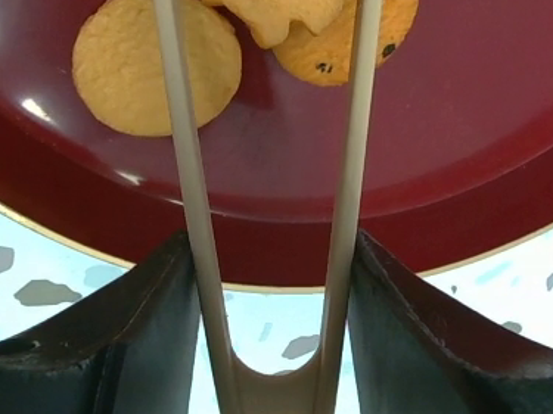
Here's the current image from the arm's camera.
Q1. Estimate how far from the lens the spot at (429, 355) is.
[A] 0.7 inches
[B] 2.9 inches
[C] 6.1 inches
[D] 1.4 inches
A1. B

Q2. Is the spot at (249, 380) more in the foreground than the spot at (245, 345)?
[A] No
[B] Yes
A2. B

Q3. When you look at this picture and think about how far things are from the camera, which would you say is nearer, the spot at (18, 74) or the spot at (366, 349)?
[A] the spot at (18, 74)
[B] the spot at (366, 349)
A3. B

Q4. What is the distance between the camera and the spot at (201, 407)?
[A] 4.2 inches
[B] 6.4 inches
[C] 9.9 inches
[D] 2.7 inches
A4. C

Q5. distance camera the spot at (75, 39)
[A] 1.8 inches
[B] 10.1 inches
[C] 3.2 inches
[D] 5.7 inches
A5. D

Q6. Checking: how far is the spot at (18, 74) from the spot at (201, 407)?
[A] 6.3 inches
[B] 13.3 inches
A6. A

